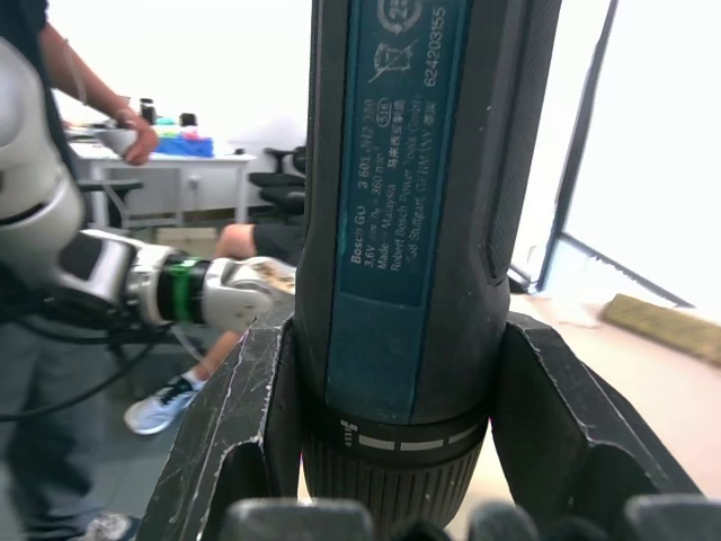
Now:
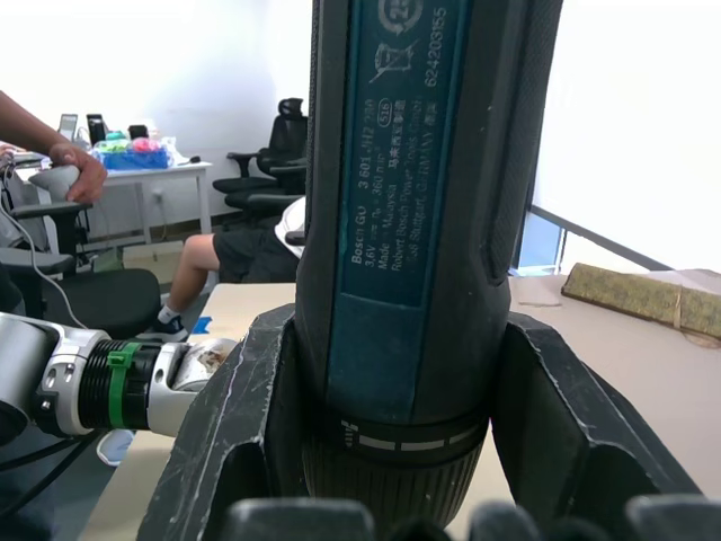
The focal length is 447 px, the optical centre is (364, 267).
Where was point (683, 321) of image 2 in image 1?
[714, 356]
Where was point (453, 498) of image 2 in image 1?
on the gripper
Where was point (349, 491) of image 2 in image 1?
on the gripper
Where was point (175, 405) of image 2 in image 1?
hidden
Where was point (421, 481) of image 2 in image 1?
on the gripper
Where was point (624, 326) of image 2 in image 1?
[658, 354]
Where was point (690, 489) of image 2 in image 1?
on the gripper
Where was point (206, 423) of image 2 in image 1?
on the gripper
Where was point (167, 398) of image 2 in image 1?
hidden
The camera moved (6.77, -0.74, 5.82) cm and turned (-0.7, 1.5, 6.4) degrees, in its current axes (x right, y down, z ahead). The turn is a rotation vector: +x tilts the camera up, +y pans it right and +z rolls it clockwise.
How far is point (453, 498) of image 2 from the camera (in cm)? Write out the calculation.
In image 1: it moves with the camera, so can't triangulate
Depth by eye ≈ 8.4 cm
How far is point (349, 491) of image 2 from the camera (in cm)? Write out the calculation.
In image 1: it moves with the camera, so can't triangulate
Depth by eye ≈ 8.0 cm
